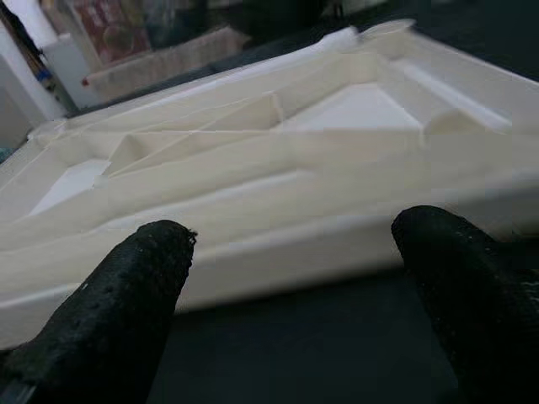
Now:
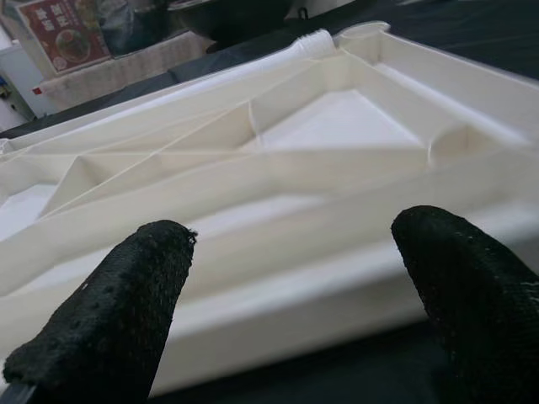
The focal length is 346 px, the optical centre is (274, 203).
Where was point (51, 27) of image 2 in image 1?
[100, 22]
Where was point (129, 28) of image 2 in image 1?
[170, 23]
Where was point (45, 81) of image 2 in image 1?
[92, 73]
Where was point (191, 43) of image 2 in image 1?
[228, 38]
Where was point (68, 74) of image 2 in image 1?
[113, 67]
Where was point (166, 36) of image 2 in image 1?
[204, 32]
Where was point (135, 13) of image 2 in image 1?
[176, 10]
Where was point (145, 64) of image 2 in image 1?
[183, 58]
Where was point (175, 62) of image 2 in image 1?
[212, 57]
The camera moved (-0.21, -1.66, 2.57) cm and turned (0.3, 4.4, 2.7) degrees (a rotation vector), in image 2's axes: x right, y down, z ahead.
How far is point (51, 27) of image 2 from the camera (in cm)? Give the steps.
Match in image 1: (100, 22)
Lens distortion: small
Corrected for the turn = (100, 22) rotated by (-0.3, -4.4, -2.7) degrees = (57, 26)
Disparity in x = 57 - 51 = 6 px, too small to triangulate
Depth ~ 89.8 cm
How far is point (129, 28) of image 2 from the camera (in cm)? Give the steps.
Match in image 1: (170, 23)
Lens distortion: small
Corrected for the turn = (170, 23) rotated by (-0.3, -4.4, -2.7) degrees = (132, 26)
Disparity in x = 132 - 129 = 3 px, too small to triangulate
Depth ~ 93.5 cm
